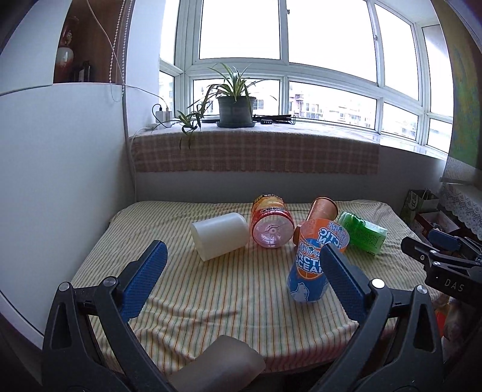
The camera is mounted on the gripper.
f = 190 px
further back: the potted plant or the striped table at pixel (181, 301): The potted plant
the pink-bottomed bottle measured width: 3.3 inches
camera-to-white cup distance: 12.5 inches
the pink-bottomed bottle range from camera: 13.7 inches
